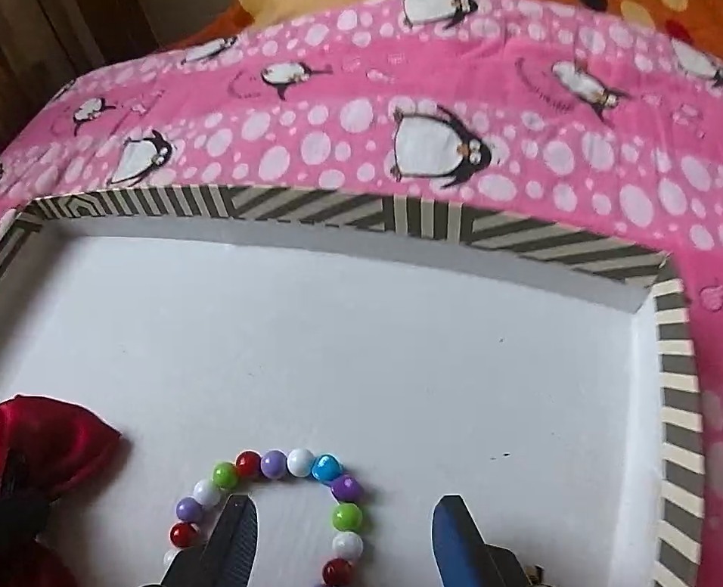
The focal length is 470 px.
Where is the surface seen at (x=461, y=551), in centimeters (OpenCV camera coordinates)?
(2.2, 5.3, 8.5)

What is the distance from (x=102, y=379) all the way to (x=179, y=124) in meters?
0.193

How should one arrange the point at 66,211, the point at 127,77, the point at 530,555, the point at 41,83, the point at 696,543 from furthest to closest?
the point at 41,83
the point at 127,77
the point at 66,211
the point at 530,555
the point at 696,543

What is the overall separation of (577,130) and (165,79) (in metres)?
0.315

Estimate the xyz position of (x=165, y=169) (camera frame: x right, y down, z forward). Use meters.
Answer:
(-0.121, -0.083, 0.271)

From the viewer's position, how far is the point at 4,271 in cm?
21.5

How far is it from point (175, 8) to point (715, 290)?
763 millimetres

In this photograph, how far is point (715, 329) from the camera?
0.539 ft

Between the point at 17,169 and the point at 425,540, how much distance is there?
0.409 meters

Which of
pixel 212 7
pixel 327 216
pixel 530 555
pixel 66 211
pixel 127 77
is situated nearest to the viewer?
pixel 530 555

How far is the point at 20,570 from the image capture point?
11.6 cm

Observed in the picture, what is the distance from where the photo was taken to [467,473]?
142 millimetres

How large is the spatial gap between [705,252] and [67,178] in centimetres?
40.2

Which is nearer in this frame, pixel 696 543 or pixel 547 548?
pixel 696 543

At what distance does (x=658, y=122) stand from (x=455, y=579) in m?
0.272

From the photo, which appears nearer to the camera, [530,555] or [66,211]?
[530,555]

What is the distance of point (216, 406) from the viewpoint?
0.549ft

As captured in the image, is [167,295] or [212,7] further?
[212,7]

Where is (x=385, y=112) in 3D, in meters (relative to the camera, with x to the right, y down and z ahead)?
(0.014, -0.104, 0.252)

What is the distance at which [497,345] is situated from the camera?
0.558 feet

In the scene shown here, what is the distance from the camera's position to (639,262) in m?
0.153

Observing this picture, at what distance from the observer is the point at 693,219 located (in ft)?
0.641

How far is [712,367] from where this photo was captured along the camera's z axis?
0.507 feet
